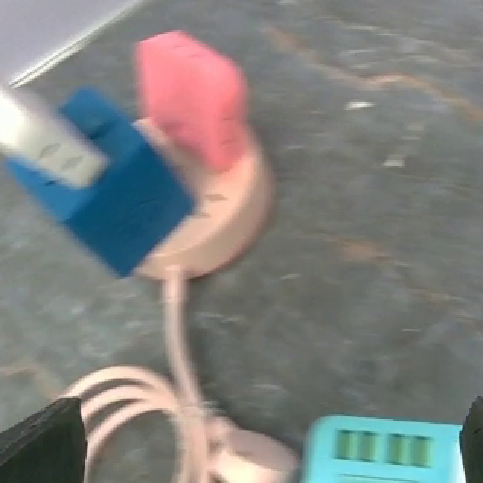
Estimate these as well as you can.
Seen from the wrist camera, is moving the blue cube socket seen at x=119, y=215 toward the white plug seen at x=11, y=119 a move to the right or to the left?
left
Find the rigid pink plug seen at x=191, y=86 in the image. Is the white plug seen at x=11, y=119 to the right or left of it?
left
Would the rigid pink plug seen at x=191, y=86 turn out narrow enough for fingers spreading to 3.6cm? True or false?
false
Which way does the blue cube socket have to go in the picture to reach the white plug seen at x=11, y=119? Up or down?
up
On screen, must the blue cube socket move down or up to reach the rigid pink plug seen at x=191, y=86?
up
